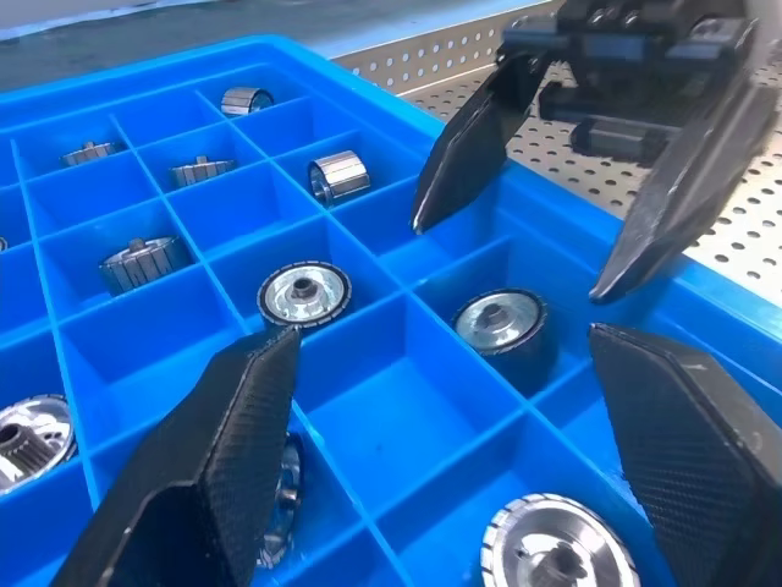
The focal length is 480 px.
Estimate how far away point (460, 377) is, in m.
0.16
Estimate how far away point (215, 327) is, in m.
0.20
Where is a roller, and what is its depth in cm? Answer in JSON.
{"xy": [499, 324], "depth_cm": 17.2}
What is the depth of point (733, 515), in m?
0.06
